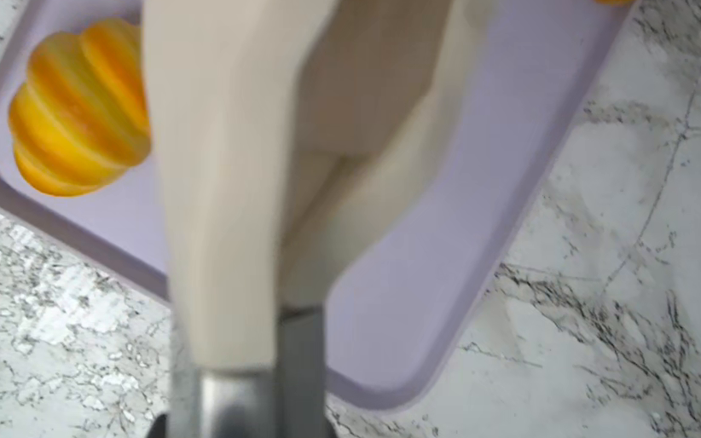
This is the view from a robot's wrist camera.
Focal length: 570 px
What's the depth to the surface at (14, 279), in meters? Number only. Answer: 0.282
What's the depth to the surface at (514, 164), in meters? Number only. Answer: 0.320
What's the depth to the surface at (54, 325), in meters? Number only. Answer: 0.291
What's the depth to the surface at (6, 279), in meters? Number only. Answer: 0.281
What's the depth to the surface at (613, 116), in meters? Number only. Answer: 0.331
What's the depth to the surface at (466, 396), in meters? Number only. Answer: 0.345
